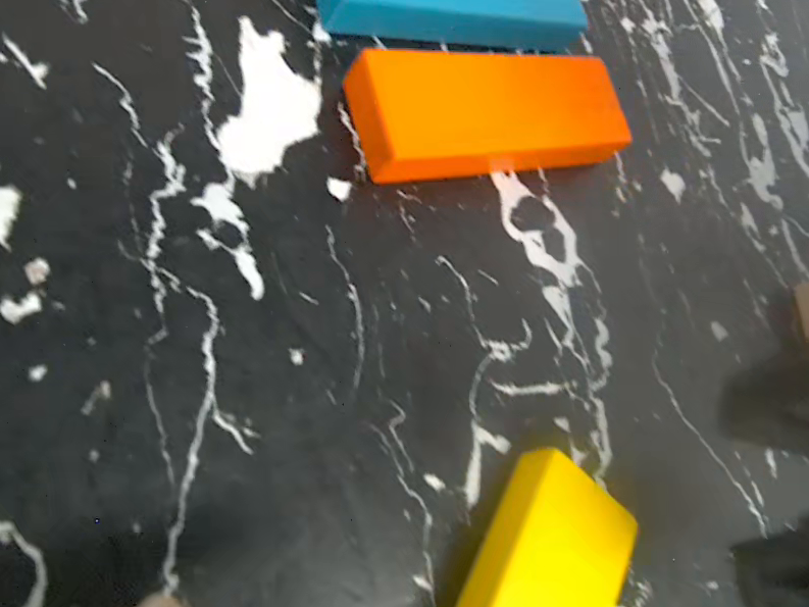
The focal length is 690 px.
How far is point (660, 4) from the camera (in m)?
0.276
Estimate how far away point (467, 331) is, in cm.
17.9
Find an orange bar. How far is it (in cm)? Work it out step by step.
Position in the image: (455, 114)
Endpoints: (481, 53), (492, 172)
Size in the image = √((492 - 481)² + (172 - 53)²) = 120 px
Physical size ≈ 3.2 cm
Distance from the camera = focal length × physical size / size in the image = 690 × 3.2 / 120 = 18.4 cm
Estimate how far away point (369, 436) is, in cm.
15.6
